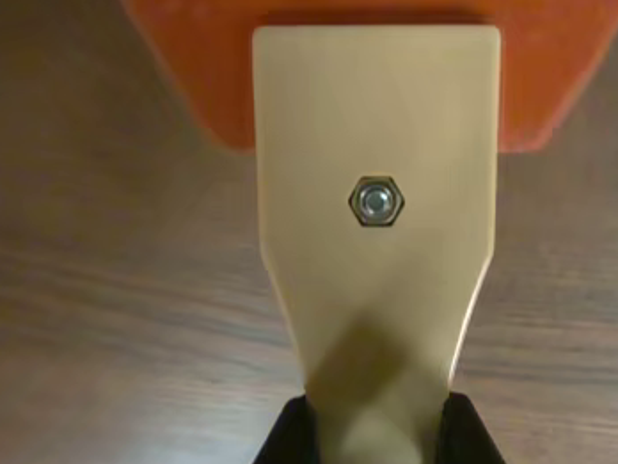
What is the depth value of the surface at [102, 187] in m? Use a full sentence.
From where the picture was taken, the surface at [102, 187] is about 0.221 meters away.

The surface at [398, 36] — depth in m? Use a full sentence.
Along the camera's viewing axis, the surface at [398, 36] is 0.065 meters out.

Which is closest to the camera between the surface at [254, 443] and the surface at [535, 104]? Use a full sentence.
Of the surface at [254, 443] and the surface at [535, 104], the camera is closer to the surface at [535, 104].

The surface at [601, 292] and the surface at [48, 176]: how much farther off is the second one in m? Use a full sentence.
Seen from the camera, the surface at [48, 176] lies further off than the surface at [601, 292] by about 0.050 meters.

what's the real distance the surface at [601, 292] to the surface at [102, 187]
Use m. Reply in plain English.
Straight-line distance, the surface at [601, 292] to the surface at [102, 187]: 0.179 meters.

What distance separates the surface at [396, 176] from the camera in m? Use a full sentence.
The surface at [396, 176] is at a depth of 0.067 meters.

